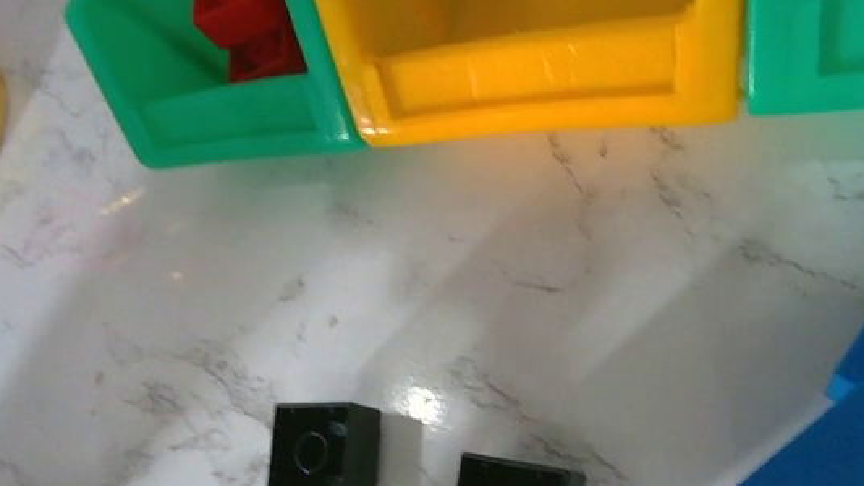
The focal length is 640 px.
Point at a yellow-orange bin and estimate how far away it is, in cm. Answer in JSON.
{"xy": [476, 21], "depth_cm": 24.6}
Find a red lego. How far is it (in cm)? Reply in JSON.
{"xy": [238, 0], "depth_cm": 25.2}
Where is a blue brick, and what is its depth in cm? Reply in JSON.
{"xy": [861, 465], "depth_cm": 11.8}
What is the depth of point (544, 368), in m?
0.202
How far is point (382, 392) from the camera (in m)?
0.226
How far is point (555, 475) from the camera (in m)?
0.167
